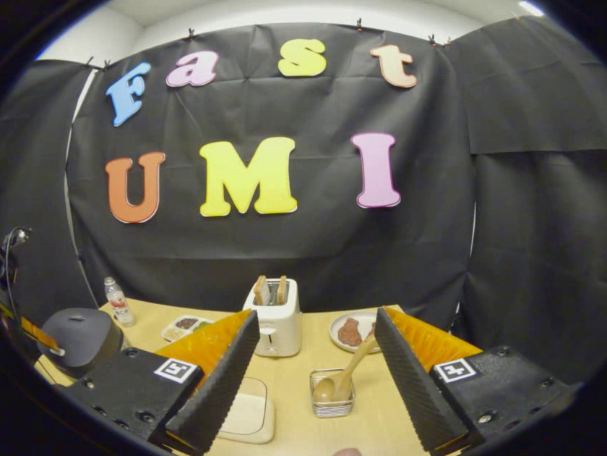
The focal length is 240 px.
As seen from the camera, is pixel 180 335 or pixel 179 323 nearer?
pixel 180 335

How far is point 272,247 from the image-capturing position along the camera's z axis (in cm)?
81.5

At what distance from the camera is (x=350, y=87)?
0.773 meters

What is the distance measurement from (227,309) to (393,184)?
2.756 ft

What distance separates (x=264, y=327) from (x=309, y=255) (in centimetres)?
39.3

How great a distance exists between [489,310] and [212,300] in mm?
1127

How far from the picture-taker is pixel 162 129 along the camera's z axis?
0.741 metres

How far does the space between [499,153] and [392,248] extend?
0.639 meters

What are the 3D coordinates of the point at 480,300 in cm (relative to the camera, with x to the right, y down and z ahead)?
(74.1, 35.4, 72.8)

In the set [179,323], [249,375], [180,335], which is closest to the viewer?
[249,375]

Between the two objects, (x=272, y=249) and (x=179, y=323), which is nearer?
(x=179, y=323)

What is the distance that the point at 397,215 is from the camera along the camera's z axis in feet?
2.701

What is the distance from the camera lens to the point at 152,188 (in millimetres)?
764

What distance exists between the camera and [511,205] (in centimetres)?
59.6

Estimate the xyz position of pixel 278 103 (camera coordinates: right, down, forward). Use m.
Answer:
(-0.101, -0.538, 0.773)

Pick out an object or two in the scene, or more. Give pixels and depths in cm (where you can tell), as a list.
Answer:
- wooden spoon (344, 377): 32.1 cm
- toaster (277, 312): 48.3 cm
- rice cooker (80, 337)
- tabletop (308, 435)
- rice tray (248, 415)
- small plate (337, 323): 62.5 cm

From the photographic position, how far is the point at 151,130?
2.404 ft

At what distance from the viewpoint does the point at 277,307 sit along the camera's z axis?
0.499 meters
